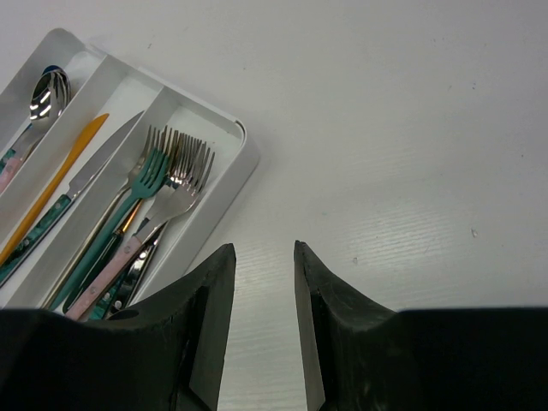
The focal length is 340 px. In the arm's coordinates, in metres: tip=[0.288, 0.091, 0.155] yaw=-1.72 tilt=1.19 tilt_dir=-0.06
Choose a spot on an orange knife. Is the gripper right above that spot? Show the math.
Orange knife: at (56, 183)
Going straight down, the gripper lands at: (306, 280)
Offset right in the image ~ -0.248 m
Offset up in the image ~ 0.100 m
Image right, in the arm's axes = (cos(yaw), sin(yaw)) = (cos(-1.72), sin(-1.72)) = (-0.149, -0.989)
Image up, in the arm's axes = (-sin(yaw), cos(yaw)) = (0.989, -0.149)
Move = offset right * image right + offset up * image up = -0.248 * (-0.149, -0.989) + 0.100 * (0.989, -0.149) = (0.136, 0.230) m
New position = tip + move = (0.288, 0.091) + (0.136, 0.230) = (0.424, 0.321) m
Distance to move = sqrt(0.136**2 + 0.230**2) = 0.267 m
Lined up (within 0.02 m)? 0.267 >= 0.02, so no
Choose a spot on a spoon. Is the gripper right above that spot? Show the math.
Spoon: at (47, 93)
Going straight down, the gripper lands at: (306, 280)
Offset right in the image ~ -0.251 m
Offset up in the image ~ 0.187 m
Image right, in the arm's axes = (cos(yaw), sin(yaw)) = (cos(-1.72), sin(-1.72)) = (-0.149, -0.989)
Image up, in the arm's axes = (-sin(yaw), cos(yaw)) = (0.989, -0.149)
Move = offset right * image right + offset up * image up = -0.251 * (-0.149, -0.989) + 0.187 * (0.989, -0.149) = (0.222, 0.220) m
New position = tip + move = (0.288, 0.091) + (0.222, 0.220) = (0.510, 0.311) m
Distance to move = sqrt(0.222**2 + 0.220**2) = 0.313 m
Lined up (within 0.02 m)? 0.313 >= 0.02, so no
